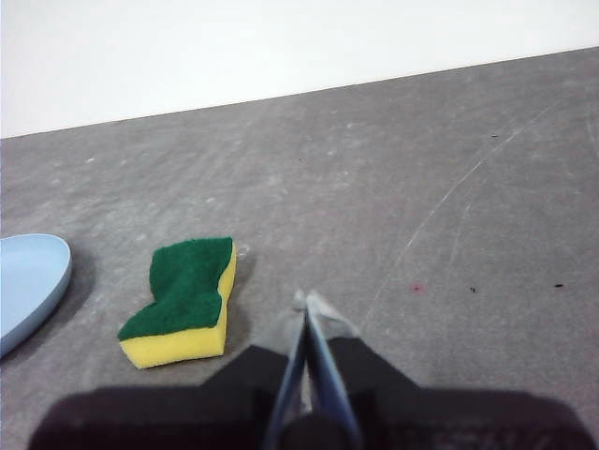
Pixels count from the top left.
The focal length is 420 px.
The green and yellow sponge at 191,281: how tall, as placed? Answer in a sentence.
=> I'd say 3.6 centimetres.
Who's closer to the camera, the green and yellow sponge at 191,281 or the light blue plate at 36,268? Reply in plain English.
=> The green and yellow sponge, by the look of it.
